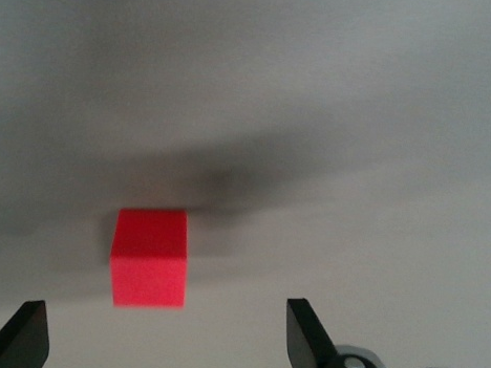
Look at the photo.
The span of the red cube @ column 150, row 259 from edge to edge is 4 cm.
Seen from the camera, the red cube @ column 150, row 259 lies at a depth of 19 cm.
